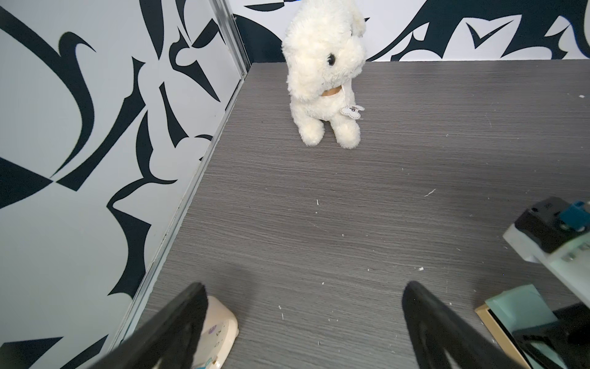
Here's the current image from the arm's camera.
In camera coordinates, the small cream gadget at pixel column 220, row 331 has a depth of 24.9cm.
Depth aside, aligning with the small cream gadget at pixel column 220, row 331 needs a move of 9.7cm left and 18.1cm down.
